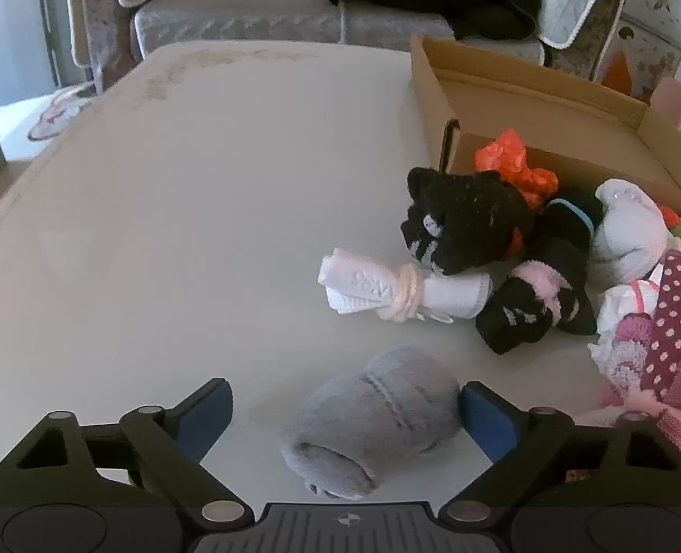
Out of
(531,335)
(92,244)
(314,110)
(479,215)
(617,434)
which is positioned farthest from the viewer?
(314,110)

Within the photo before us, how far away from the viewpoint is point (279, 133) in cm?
31.5

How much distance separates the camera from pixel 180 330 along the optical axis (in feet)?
0.62

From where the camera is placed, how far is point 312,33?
97.9cm

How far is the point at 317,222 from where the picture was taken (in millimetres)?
248

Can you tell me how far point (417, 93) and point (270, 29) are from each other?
812 mm

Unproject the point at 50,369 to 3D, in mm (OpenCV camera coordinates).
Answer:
(-143, 44, 166)

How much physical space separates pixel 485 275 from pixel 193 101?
312 mm

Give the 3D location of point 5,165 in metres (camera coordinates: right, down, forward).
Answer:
(-1.195, -0.411, 1.092)

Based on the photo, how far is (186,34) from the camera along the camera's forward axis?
0.96 m

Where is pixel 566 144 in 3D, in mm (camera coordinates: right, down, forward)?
(220, -132, 354)

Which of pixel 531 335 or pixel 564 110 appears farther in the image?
pixel 564 110

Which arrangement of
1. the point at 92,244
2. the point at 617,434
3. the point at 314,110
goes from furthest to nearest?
the point at 314,110 > the point at 92,244 > the point at 617,434

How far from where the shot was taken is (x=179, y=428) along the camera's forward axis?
100mm

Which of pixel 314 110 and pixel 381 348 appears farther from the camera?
pixel 314 110

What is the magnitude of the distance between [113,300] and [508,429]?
0.634ft

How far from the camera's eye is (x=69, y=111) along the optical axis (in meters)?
1.34

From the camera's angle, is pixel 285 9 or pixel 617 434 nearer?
pixel 617 434

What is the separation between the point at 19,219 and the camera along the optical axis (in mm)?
233

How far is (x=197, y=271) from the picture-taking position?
0.704 ft

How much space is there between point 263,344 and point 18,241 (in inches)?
7.57

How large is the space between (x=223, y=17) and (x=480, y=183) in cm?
109.4
